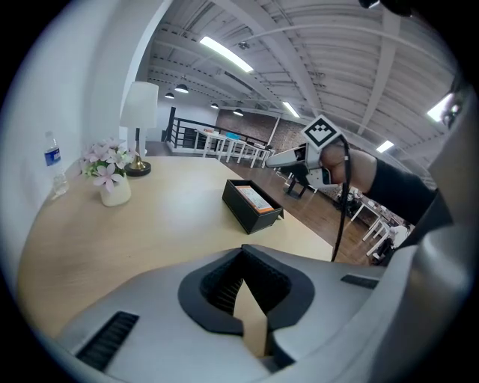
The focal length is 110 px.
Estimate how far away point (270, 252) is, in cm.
8.6
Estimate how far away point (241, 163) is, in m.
3.988
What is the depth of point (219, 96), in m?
4.803
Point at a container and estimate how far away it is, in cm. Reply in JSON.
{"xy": [241, 210], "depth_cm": 37.8}
